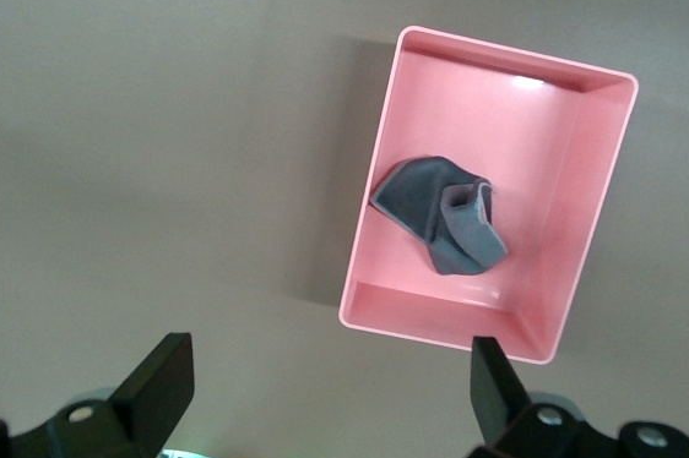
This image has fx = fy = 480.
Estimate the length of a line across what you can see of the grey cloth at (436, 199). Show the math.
Real size ≈ 16.0 cm
Opposite edges: (402, 164), (497, 262)
Apparent size = √((497 - 402)² + (262 - 164)²) = 136 px
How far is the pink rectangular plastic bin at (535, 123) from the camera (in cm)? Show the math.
Real size ≈ 25.7 cm
Opposite edges: (369, 173), (594, 224)
Apparent size = √((594 - 369)² + (224 - 173)²) = 231 px
Distance = focal length · real size / apparent size = 480 · 25.7 / 231 = 53.4 cm
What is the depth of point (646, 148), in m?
0.571
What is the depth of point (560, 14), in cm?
54.3
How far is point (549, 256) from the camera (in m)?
0.567
